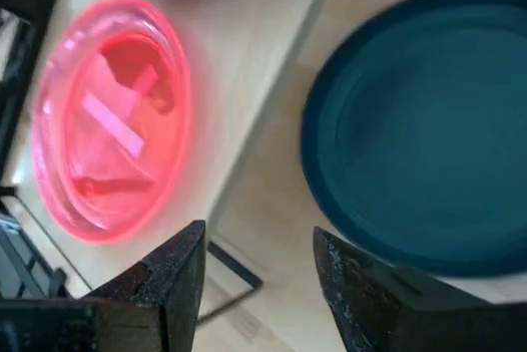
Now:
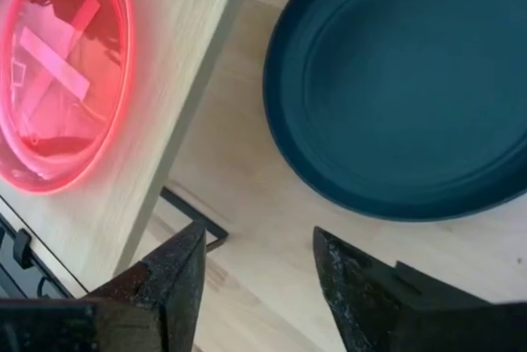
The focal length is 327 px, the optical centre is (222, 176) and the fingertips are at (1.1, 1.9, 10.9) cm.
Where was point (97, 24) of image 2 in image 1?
[155, 91]
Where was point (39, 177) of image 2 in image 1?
[94, 226]
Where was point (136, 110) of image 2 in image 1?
[189, 168]
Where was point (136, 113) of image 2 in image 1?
[189, 171]
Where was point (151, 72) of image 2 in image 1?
[204, 133]
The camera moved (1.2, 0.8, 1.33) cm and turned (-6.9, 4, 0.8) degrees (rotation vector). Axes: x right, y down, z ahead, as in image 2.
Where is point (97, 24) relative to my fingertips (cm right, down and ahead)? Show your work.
Match in image 1: (155, 91)
Lens distortion: small
Without the rotation = (155, 91) rotated by (6.9, -4, -0.8) degrees = (126, 47)
Parallax in x = 126 − 97 = 29 px
Pixels from centre = 126 − 222 = -96 px
Depth = (focal length × move right − pixels from centre × move ahead) / parallax = (327 × 1.2 − (-96) × 1.33) / 29 = (392.4 − (-127.68)) / 29 = 520.08 / 29 = 17.9 cm
Right of the camera = (x − centre x) × depth / focal length = (97 − 222) × 17.9 / 327 = -6.8 cm
Down from the camera = (y − centre y) × depth / focal length = (24 − 176) × 17.9 / 327 = -8.3 cm
From the fingertips = (right, down, depth) − fingertips = (-6.8, -8.3, 17.9) − (1.1, 1.9, 10.9) = (-7.9, -10.2, 7.0) cm
If I closed now, would that point be between the fingertips? no
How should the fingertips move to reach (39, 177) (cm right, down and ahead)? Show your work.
Match in image 1: (94, 226)
Lens distortion: small
Without the rotation = (94, 226) rotated by (6.9, -4, -0.8) degrees = (69, 189)
Parallax in x = 69 − 39 = 30 px
Pixels from centre = 69 − 222 = -153 px
Depth = (focal length × move right − pixels from centre × move ahead) / parallax = (327 × 1.2 − (-153) × 1.33) / 30 = (392.4 − (-203.49)) / 30 = 595.89 / 30 = 19.9 cm
Right of the camera = (x − centre x) × depth / focal length = (39 − 222) × 19.9 / 327 = -11.1 cm
Down from the camera = (y − centre y) × depth / focal length = (177 − 176) × 19.9 / 327 = 0.1 cm
From the fingertips = (right, down, depth) − fingertips = (-11.1, 0.1, 19.9) − (1.1, 1.9, 10.9) = (-12.2, -1.8, 9.0) cm
If I closed now, would that point be between the fingertips? no
